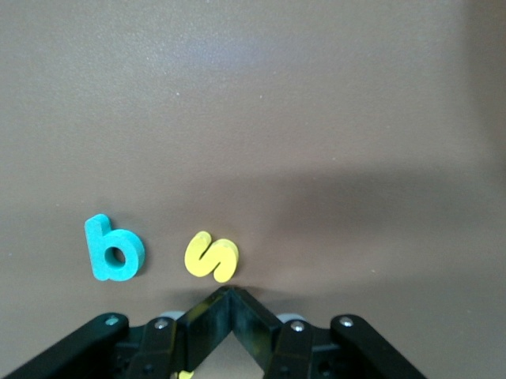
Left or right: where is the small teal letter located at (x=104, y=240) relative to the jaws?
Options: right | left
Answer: left
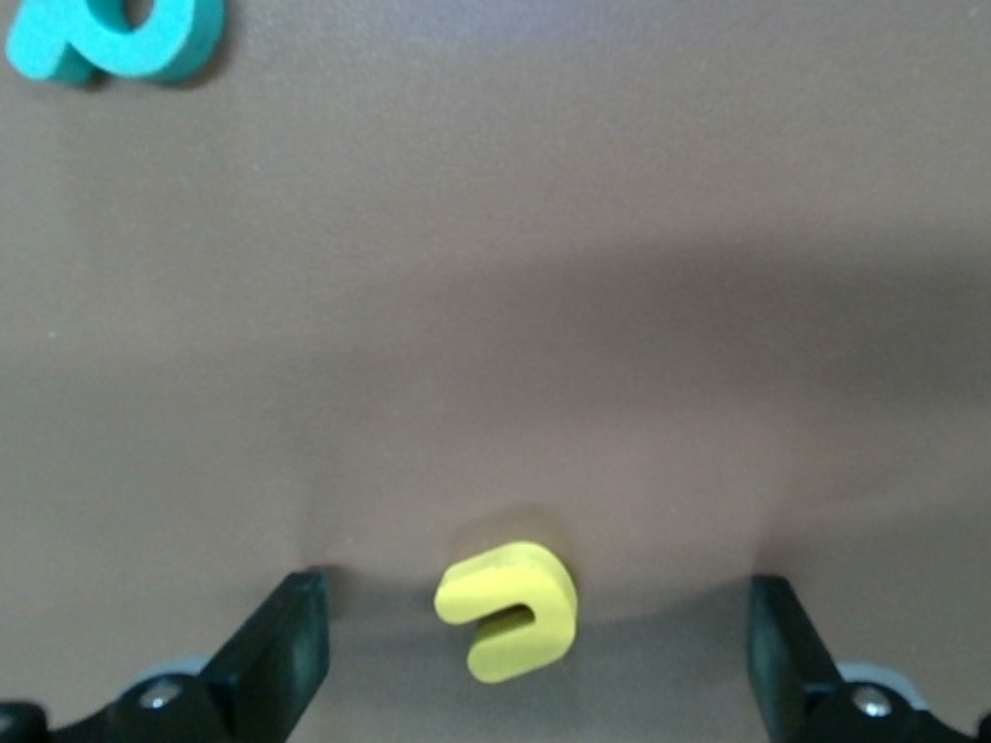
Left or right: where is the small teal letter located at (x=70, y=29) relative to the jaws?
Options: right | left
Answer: left
